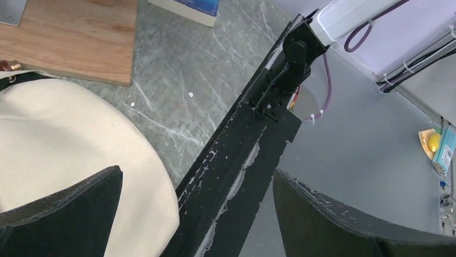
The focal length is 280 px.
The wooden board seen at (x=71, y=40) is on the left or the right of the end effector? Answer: Left
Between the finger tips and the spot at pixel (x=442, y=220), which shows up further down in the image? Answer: The spot at pixel (x=442, y=220)
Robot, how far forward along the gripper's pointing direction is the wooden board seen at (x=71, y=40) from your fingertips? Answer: 0.318 meters
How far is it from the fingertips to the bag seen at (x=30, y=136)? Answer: 0.252 meters
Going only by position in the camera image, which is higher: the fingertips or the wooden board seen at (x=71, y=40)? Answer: The wooden board seen at (x=71, y=40)
